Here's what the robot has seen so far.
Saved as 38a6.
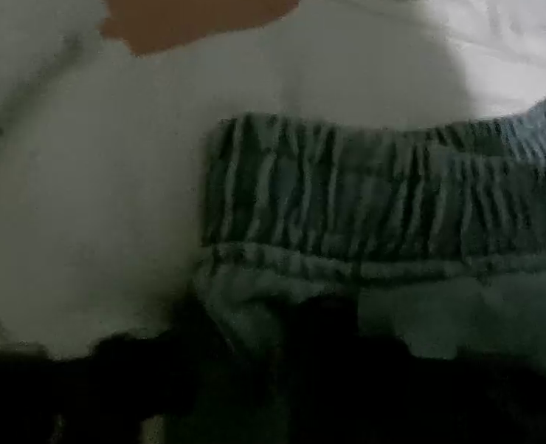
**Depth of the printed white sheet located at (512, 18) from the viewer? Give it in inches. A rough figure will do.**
9

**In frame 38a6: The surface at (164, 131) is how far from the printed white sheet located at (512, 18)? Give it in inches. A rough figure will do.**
7

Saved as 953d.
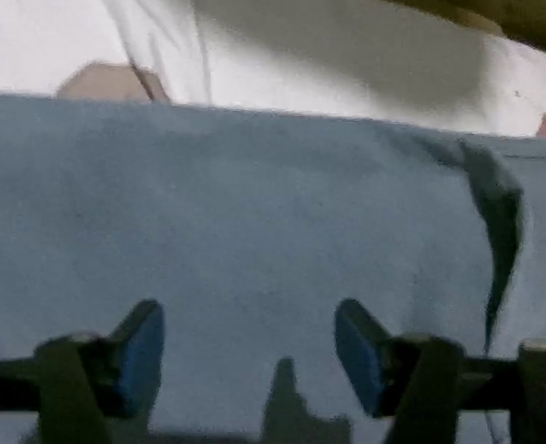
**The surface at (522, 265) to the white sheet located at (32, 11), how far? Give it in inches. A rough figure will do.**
13

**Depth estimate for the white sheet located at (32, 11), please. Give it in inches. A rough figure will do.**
11

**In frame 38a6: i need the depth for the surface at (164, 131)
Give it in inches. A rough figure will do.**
6

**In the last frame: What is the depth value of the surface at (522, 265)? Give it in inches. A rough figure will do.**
12

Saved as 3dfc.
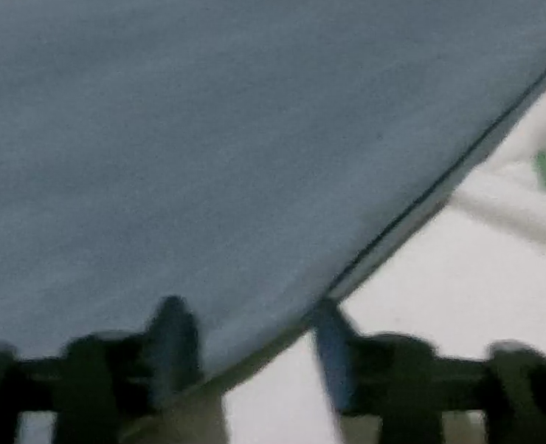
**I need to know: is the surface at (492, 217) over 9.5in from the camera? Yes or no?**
No.

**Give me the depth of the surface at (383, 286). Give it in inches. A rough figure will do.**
7

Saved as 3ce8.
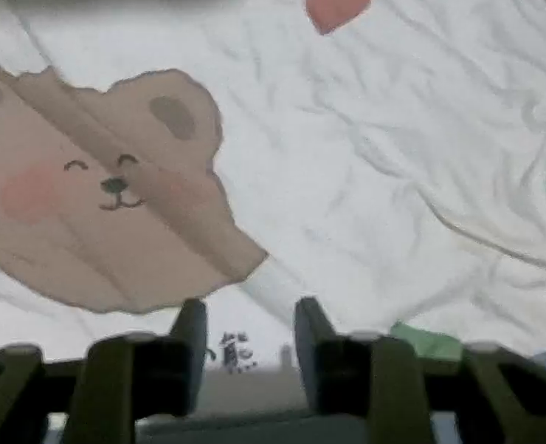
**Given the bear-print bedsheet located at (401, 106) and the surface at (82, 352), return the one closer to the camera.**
surface at (82, 352)

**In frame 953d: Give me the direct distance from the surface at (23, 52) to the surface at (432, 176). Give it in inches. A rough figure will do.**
9

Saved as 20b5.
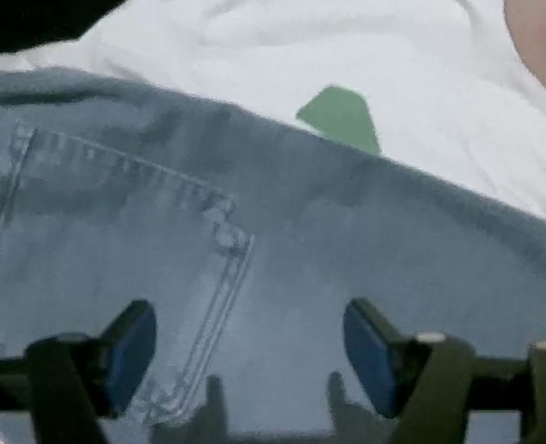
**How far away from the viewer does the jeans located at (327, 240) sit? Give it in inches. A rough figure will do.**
12

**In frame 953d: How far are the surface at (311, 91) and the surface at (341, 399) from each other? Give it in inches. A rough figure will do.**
7

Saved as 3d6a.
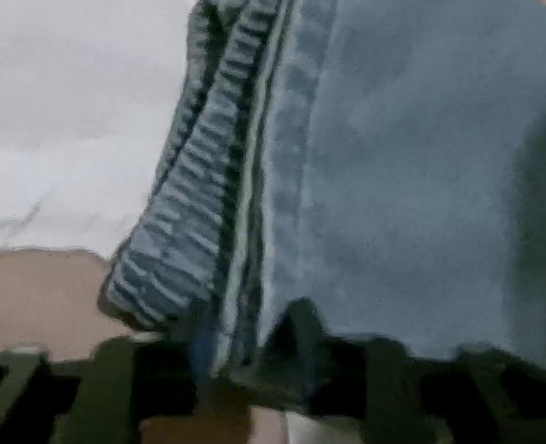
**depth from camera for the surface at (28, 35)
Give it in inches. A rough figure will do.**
8

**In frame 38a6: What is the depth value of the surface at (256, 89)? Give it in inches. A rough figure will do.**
7

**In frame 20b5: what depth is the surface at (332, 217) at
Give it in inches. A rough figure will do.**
12

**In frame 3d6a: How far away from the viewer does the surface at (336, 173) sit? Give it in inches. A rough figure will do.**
8

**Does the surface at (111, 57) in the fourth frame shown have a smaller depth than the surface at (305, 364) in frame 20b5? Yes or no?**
No.

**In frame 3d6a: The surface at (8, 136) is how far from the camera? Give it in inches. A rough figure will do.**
8

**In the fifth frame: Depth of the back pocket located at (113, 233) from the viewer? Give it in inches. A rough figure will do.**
12

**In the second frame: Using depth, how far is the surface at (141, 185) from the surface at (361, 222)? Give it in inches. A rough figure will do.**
4

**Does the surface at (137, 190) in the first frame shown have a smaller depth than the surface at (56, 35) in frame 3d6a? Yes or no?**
Yes.

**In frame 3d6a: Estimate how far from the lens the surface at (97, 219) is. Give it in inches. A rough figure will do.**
8

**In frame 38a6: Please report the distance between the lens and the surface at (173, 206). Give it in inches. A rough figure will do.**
6

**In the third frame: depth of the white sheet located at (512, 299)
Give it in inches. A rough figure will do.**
7

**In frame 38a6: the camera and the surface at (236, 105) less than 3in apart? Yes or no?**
No.

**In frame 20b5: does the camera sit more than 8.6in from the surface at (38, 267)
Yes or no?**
Yes.

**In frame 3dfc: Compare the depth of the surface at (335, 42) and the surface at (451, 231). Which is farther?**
surface at (335, 42)

